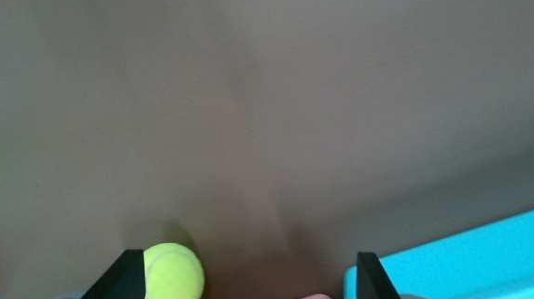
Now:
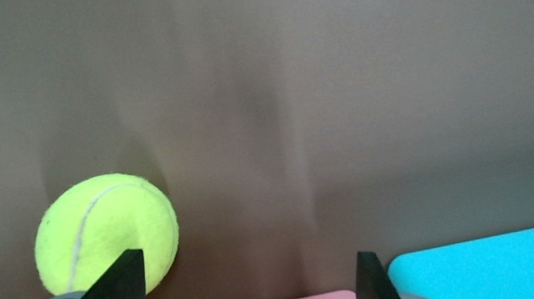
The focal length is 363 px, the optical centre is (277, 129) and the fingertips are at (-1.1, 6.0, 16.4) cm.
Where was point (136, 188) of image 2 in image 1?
[172, 253]
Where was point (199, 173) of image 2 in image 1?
[211, 232]
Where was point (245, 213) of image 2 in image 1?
[245, 252]
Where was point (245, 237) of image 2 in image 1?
[247, 267]
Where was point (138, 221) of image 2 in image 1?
[175, 274]
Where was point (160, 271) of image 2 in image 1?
out of view
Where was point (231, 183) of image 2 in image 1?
[231, 235]
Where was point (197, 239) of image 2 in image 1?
[216, 274]
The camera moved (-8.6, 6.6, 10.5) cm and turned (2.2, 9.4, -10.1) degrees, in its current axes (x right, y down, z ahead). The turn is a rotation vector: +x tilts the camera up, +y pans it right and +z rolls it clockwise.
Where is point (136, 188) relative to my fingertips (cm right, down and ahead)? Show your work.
Same point in image 1: (172, 253)
Lens distortion: small
Corrected for the turn = (172, 253) rotated by (-2.2, -9.4, 10.1) degrees = (78, 250)
Disparity in y = 250 − 188 = 62 px
Pixels from centre = 250 − 129 = 121 px
Depth = (focal length × move down − pixels from centre × move ahead) / disparity = (363 × 6.6 − 121 × 10.5) / 62 = (2395.8 − 1270.5) / 62 = 1125.3 / 62 = 18.1 cm
Right of the camera = (x − centre x) × depth / focal length = (136 − 277) × 18.1 / 363 = -7.0 cm
Down from the camera = (y − centre y) × depth / focal length = (188 − 129) × 18.1 / 363 = 2.9 cm
From the fingertips = (right, down, depth) − fingertips = (-7.0, 2.9, 18.1) − (-1.1, 6.0, 16.4) = (-5.9, -3.1, 1.7) cm
If I closed now, would that point be between the fingertips? no
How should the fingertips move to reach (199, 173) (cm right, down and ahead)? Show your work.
Same point in image 1: (211, 232)
Lens distortion: small
Corrected for the turn = (211, 232) rotated by (-2.2, -9.4, 10.1) degrees = (126, 233)
Disparity in x = 126 − 199 = -73 px
Pixels from centre = 126 − 277 = -151 px
Depth = (focal length × move right − pixels from centre × move ahead) / disparity = (363 × (-8.6) − (-151) × 10.5) / (-73) = (-3121.8 − (-1585.5)) / (-73) = -1536.3 / (-73) = 21.0 cm
Right of the camera = (x − centre x) × depth / focal length = (199 − 277) × 21.0 / 363 = -4.5 cm
Down from the camera = (y − centre y) × depth / focal length = (173 − 129) × 21.0 / 363 = 2.5 cm
From the fingertips = (right, down, depth) − fingertips = (-4.5, 2.5, 21.0) − (-1.1, 6.0, 16.4) = (-3.4, -3.5, 4.6) cm
If I closed now, would that point be between the fingertips? no
